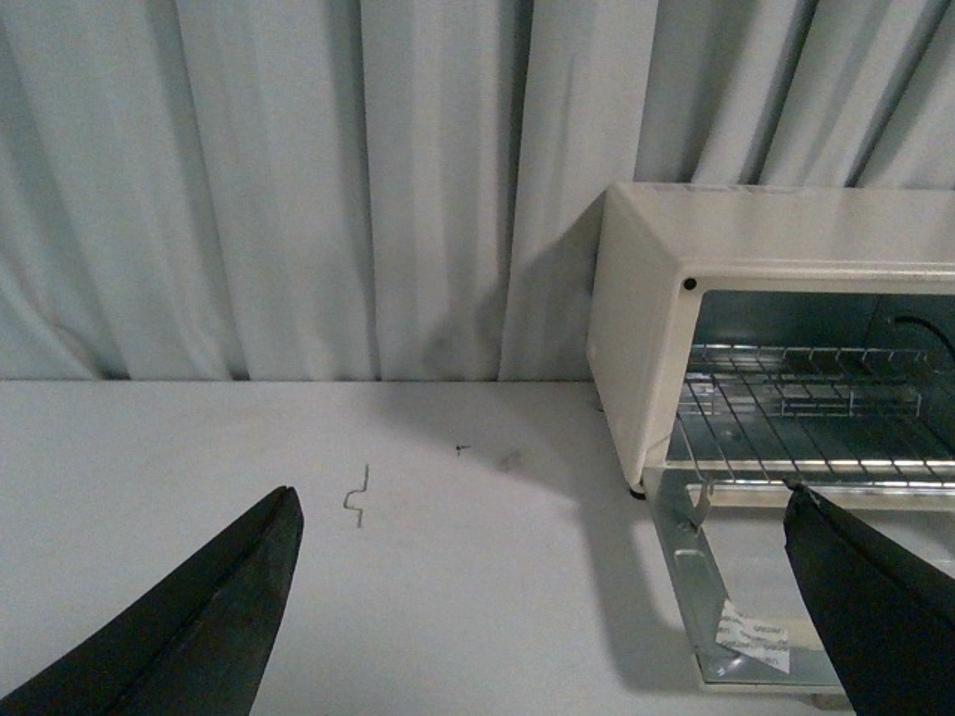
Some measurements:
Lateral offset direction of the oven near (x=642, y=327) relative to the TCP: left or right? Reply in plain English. Right, I think.
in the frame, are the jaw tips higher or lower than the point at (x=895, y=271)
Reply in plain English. In the frame, the jaw tips appear lower than the point at (x=895, y=271).
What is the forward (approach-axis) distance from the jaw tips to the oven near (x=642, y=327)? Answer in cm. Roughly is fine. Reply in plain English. Around 29 cm to go.
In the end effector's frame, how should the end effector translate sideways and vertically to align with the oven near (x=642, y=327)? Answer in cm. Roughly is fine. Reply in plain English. It's 11 cm to the right and 11 cm down in the gripper's frame.
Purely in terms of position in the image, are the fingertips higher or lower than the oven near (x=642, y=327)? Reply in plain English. The fingertips are lower in the image.
